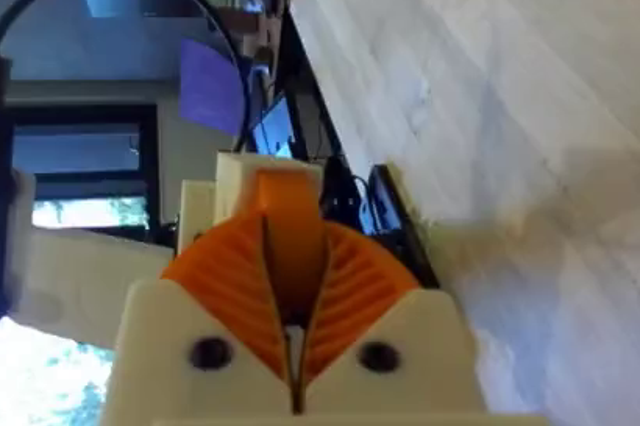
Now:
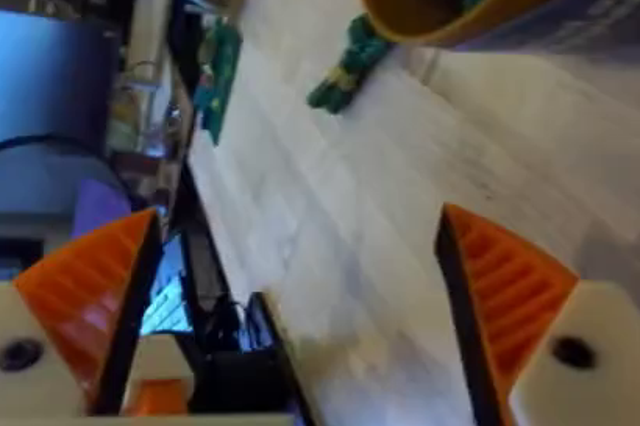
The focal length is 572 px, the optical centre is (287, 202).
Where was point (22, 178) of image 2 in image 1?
[126, 45]
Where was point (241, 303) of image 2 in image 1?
[361, 177]
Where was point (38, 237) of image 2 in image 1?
[150, 102]
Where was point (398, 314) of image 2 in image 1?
[589, 204]
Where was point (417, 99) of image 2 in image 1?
out of view
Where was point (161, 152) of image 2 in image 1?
[259, 6]
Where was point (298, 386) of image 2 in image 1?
[435, 278]
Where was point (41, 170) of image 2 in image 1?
[143, 35]
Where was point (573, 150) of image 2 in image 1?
out of view
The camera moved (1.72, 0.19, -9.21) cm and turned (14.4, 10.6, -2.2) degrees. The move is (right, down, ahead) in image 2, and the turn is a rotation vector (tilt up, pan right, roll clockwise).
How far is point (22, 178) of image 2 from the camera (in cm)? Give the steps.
Same point in image 1: (126, 45)
Lens distortion: small
Corrected for the turn = (126, 45) rotated by (-14.4, -10.6, 2.2) degrees = (16, 179)
Shift in x = 16 - 22 = -6 px, too small to triangulate
Estimated depth ≈ 280.1 cm
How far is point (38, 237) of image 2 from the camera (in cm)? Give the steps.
Same point in image 1: (150, 102)
Lens distortion: small
Corrected for the turn = (150, 102) rotated by (-14.4, -10.6, 2.2) degrees = (35, 238)
Shift in x = 35 - 38 = -3 px, too small to triangulate
Estimated depth ≈ 283.7 cm
